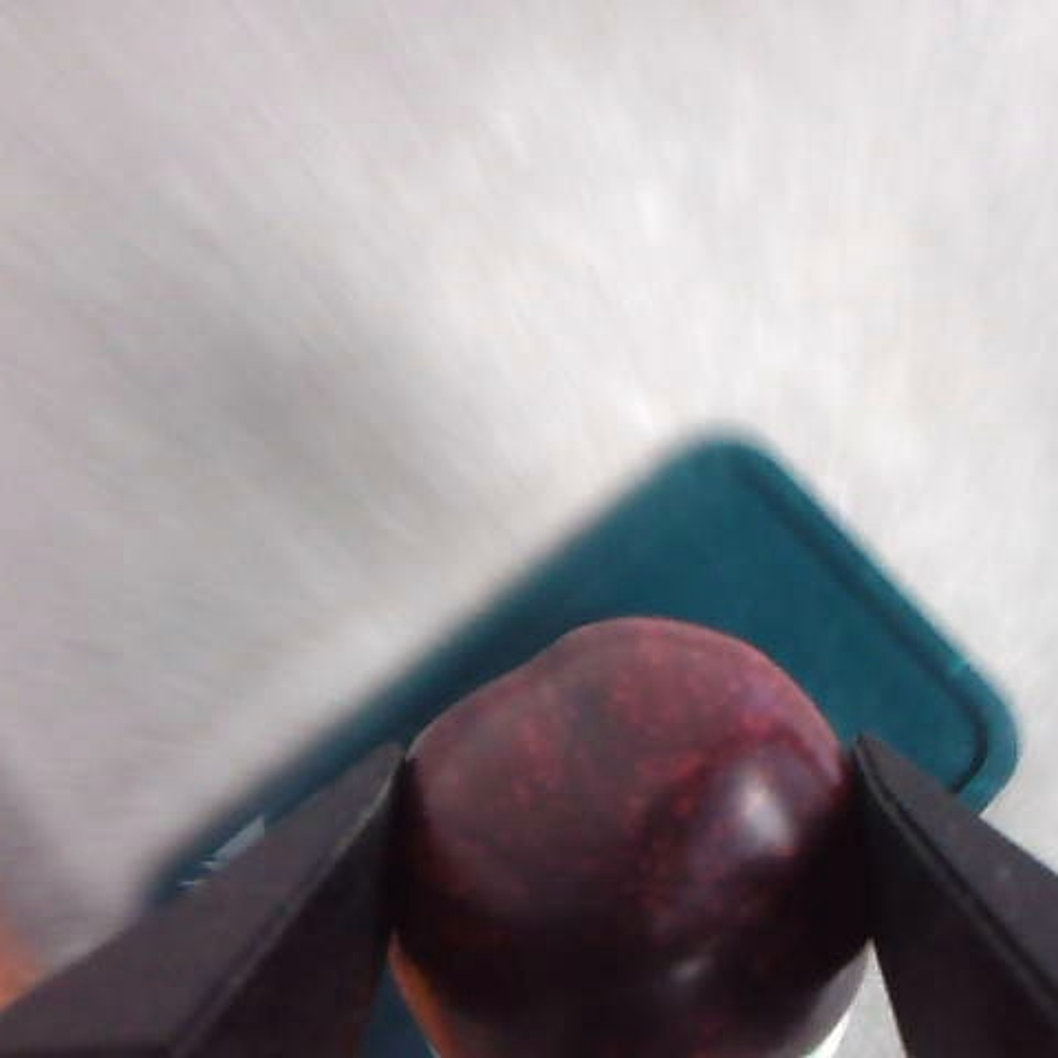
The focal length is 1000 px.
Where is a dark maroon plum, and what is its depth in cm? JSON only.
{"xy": [629, 882], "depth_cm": 9.2}
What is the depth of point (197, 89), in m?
0.412
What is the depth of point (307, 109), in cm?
41.5
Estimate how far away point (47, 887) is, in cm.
30.8
